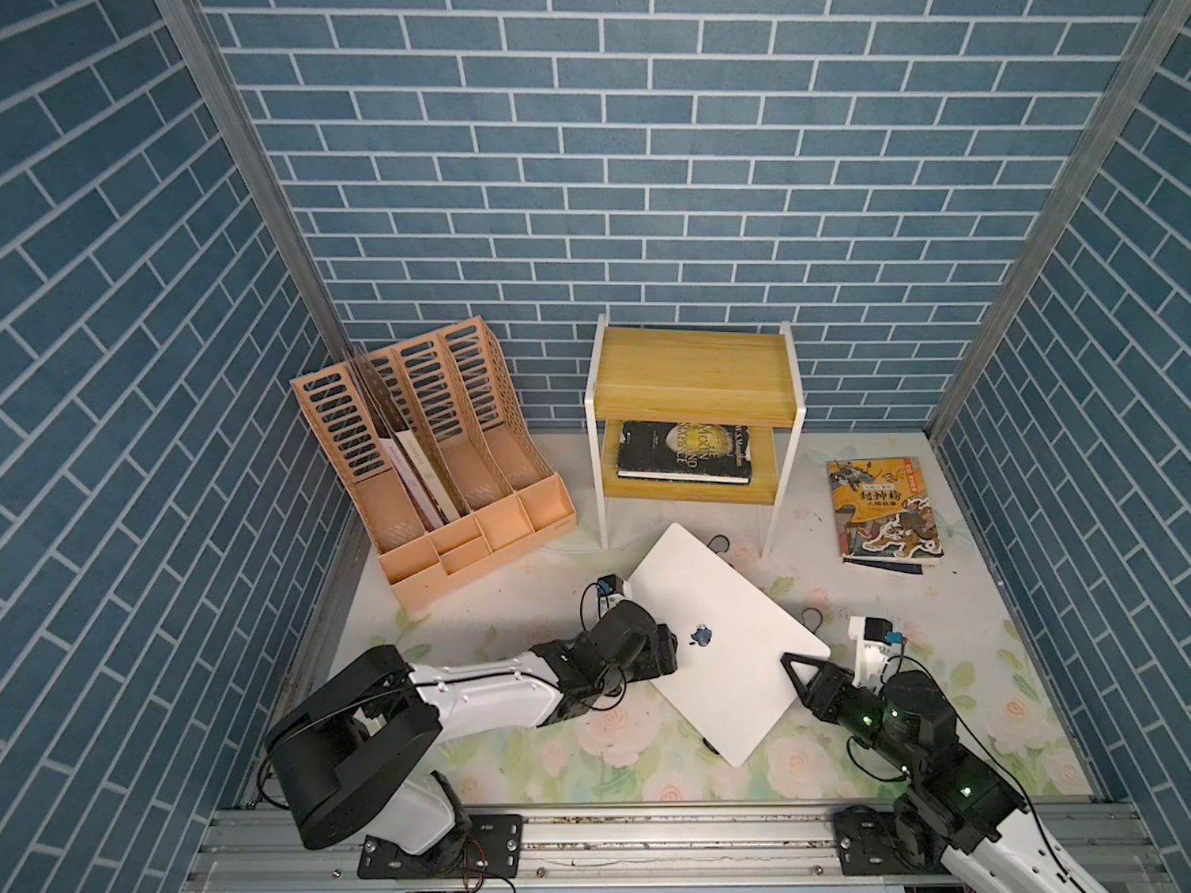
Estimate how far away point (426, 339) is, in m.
1.005
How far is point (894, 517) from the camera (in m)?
1.073
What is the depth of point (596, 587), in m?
0.795
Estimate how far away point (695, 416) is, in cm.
79.8
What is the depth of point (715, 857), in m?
0.747
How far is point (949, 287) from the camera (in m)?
1.018
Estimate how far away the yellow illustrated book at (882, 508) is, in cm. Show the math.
Edges: (835, 513), (930, 503)
Actual span ~ 17.1 cm
Apparent span = sqrt((930 - 835)**2 + (513 - 503)**2) = 96 px
Focal length ~ 580 px
Distance from the camera = focal length * actual span / apparent span = 580 * 17.1 / 96 = 103.3 cm
